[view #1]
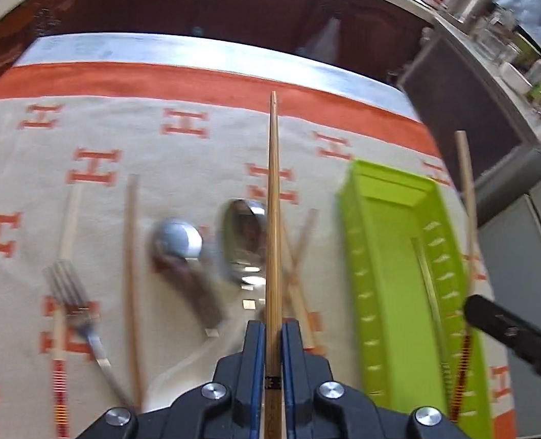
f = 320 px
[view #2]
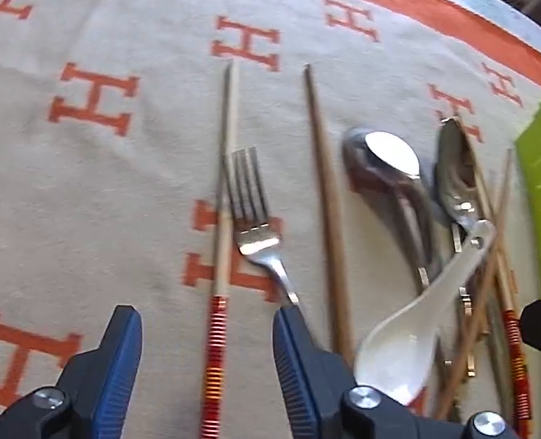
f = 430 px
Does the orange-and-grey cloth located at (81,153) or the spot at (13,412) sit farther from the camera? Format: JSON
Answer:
{"answer": "orange-and-grey cloth located at (81,153)"}
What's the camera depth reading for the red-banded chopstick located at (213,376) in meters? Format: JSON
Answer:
{"answer_m": 0.176}
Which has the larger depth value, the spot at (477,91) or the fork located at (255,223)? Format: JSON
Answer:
{"answer": "spot at (477,91)"}
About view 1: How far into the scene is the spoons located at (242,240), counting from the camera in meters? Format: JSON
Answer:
{"answer_m": 0.237}
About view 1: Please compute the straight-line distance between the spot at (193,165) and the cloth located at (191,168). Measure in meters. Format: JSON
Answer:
{"answer_m": 0.005}
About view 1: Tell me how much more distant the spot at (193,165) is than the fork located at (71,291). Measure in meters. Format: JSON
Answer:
{"answer_m": 0.093}
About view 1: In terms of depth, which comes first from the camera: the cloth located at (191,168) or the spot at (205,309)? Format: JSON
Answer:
{"answer": "spot at (205,309)"}
